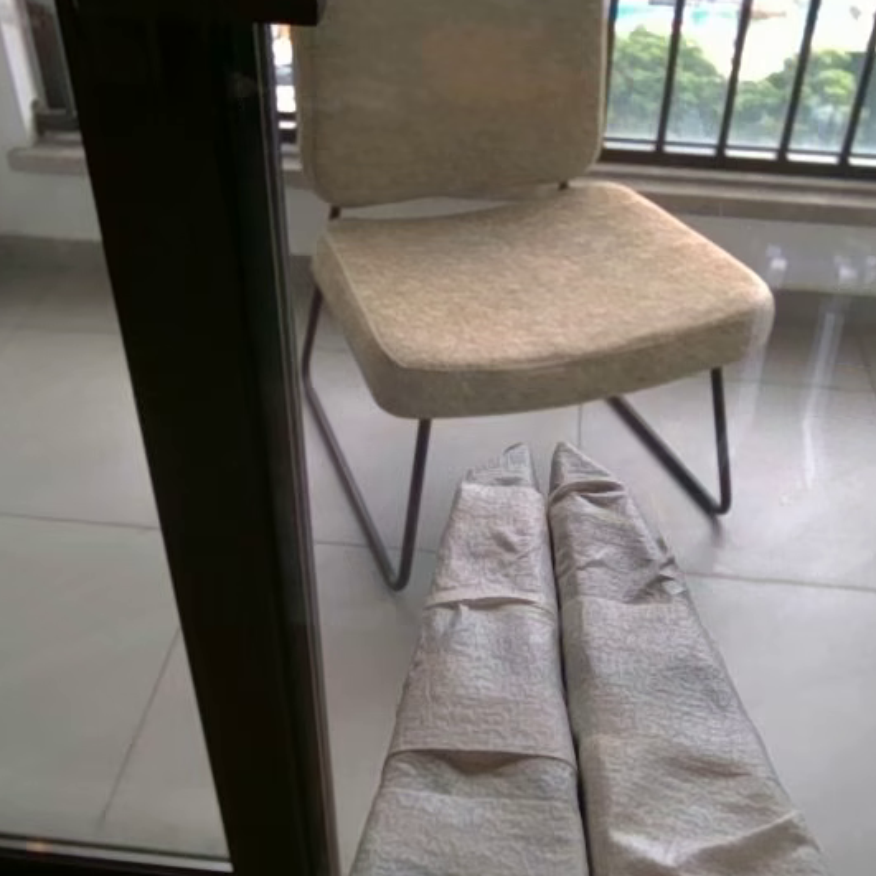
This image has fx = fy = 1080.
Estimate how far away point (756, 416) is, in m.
2.026
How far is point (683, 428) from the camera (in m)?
2.012
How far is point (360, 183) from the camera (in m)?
1.785
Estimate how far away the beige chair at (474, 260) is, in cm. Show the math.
Real size ≈ 65.5 cm
Opposite edges: (314, 264), (732, 254)
Size in pixels = sqrt((732 - 314)^2 + (264 - 254)^2) = 418 px
Distance from the camera = focal length * real size / size in pixels = 1080 * 65.5 / 418 = 169.2 cm
